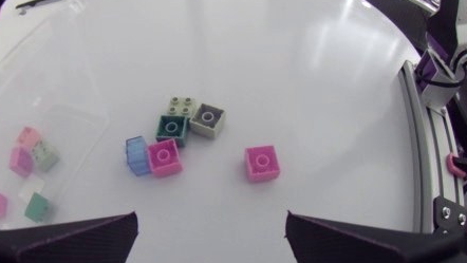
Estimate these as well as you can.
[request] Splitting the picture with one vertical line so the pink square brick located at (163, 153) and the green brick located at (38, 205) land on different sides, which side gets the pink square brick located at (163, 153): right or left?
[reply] right
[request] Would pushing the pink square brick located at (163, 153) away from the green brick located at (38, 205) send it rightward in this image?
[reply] yes
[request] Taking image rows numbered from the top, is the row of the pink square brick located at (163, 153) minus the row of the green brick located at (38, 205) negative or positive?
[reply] negative
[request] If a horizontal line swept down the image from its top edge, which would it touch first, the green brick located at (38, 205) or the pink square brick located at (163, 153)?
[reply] the pink square brick
